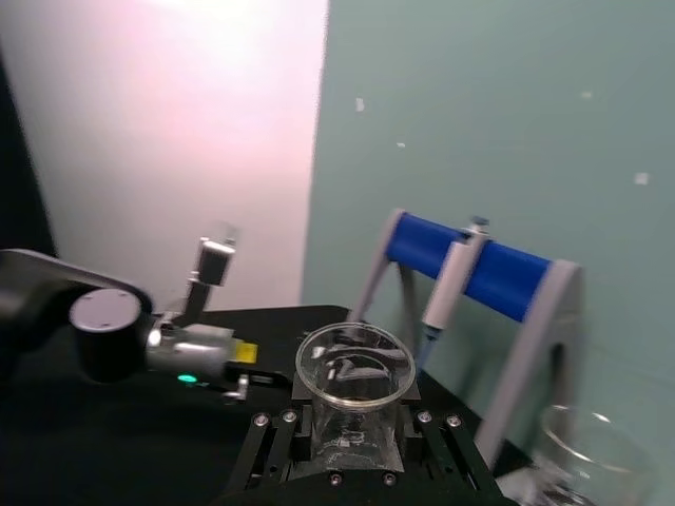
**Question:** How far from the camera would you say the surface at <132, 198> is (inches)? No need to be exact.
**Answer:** 39in

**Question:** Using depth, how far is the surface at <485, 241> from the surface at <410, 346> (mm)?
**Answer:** 306mm

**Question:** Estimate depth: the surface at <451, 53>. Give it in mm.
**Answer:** 648mm

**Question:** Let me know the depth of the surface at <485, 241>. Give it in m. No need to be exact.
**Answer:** 0.47m

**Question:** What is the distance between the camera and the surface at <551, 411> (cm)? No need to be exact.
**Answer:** 43cm

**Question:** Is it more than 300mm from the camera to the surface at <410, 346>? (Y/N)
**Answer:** Y

